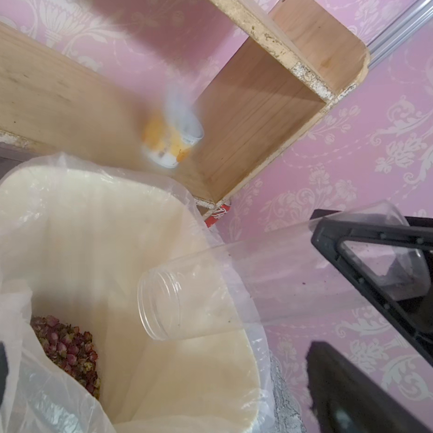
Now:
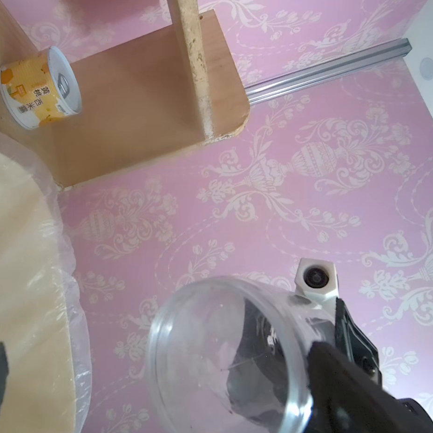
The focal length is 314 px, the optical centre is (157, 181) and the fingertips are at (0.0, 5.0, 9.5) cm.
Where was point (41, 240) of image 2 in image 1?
[191, 238]
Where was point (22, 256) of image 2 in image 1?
[183, 254]
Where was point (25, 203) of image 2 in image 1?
[174, 215]
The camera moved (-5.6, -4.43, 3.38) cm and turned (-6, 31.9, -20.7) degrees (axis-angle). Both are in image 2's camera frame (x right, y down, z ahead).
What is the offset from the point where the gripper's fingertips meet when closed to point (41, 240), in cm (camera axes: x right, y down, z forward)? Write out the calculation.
In image 1: (191, 238)
Lens distortion: small
With the camera's turn undone = (191, 238) rotated by (6, -31.9, 20.7) degrees = (-9, 184)
Disparity in y = 184 - 240 = -56 px
Pixels from centre = 184 - 181 = 3 px
Depth = (focal length × move down - pixels from centre × move ahead) / disparity = (314 × (-4.43) - 3 × 3.38) / (-56) = (-1391.02 - 10.14) / (-56) = -1401.16 / (-56) = 25.0 cm
Right of the camera ≈ -9.2 cm
Down from the camera ≈ 4.4 cm
From the fingertips = (right, down, depth) - fingertips = (-9.2, 4.4, 25.0) - (0.0, 5.0, 9.5) = (-9.2, -0.6, 15.5) cm
Between the fingers? no
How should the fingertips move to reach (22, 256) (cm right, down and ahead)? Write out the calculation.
In image 1: (183, 254)
Lens distortion: small
With the camera's turn undone = (183, 254) rotated by (6, -31.9, 20.7) degrees = (-25, 198)
Disparity in y = 198 - 256 = -58 px
Pixels from centre = 198 - 181 = 17 px
Depth = (focal length × move down - pixels from centre × move ahead) / disparity = (314 × (-4.43) - 17 × 3.38) / (-58) = (-1391.02 - 57.46) / (-58) = -1448.48 / (-58) = 25.0 cm
Right of the camera ≈ -10.7 cm
Down from the camera ≈ 5.6 cm
From the fingertips = (right, down, depth) - fingertips = (-10.7, 5.6, 25.0) - (0.0, 5.0, 9.5) = (-10.7, 0.6, 15.5) cm
Between the fingers? no
